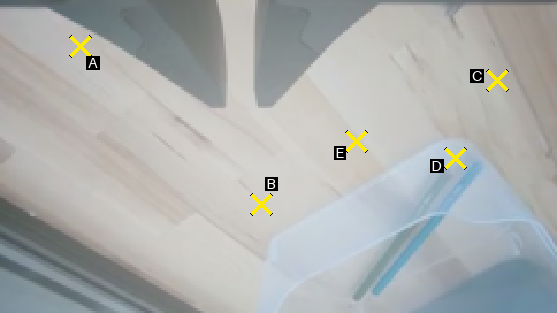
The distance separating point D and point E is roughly 6.5 cm.
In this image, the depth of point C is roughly 25.5 cm.
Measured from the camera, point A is 23.3 cm away.
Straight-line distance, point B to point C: 17.8 cm.
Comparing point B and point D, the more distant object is point B.
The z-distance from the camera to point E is 28.1 cm.
